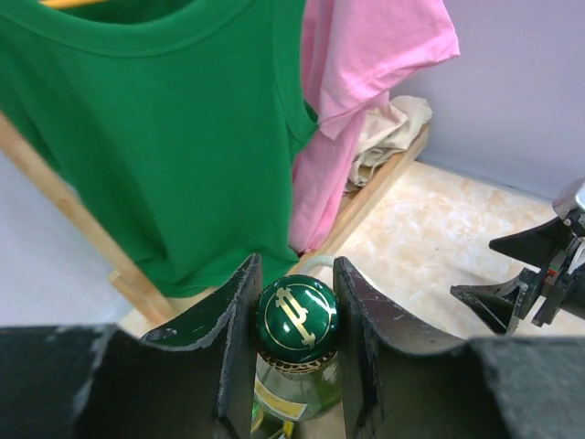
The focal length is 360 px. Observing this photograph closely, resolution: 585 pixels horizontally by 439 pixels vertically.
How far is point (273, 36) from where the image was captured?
0.263 m

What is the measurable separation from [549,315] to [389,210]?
293mm

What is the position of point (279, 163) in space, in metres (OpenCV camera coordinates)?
(-0.017, -0.055, 0.350)

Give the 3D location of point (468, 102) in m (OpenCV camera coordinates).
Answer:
(0.289, -0.197, 0.597)

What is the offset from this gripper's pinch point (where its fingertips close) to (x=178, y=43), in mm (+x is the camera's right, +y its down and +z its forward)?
(-88, -149, 111)

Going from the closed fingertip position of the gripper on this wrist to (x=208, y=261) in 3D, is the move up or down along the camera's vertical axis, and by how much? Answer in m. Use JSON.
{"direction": "down", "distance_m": 0.042}

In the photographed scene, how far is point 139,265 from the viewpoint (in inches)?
20.39

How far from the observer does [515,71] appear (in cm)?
52.4

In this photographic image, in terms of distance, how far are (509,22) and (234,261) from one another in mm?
514

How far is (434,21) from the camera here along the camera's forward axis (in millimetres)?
272

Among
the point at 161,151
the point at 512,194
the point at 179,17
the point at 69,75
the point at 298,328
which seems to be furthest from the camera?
the point at 512,194

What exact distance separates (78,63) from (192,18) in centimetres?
9.6

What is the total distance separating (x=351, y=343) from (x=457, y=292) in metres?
0.365

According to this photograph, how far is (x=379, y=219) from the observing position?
59.6 cm

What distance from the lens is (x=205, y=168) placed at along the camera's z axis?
365mm

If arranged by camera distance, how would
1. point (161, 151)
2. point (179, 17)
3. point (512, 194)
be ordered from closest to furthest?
1. point (179, 17)
2. point (161, 151)
3. point (512, 194)

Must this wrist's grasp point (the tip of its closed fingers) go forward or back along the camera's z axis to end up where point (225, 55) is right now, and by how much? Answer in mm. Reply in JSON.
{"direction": "forward", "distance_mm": 121}

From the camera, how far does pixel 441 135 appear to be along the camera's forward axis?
0.671 m

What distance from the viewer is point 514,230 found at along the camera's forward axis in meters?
0.549

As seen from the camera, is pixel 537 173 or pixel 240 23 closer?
pixel 240 23

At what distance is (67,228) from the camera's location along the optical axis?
461 millimetres

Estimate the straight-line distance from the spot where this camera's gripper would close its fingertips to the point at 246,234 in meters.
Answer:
0.361

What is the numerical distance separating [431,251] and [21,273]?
1.829 ft

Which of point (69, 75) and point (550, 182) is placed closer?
point (69, 75)

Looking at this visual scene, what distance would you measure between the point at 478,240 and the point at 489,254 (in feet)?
0.094

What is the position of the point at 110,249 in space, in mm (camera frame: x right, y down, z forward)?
(-186, 29, 352)
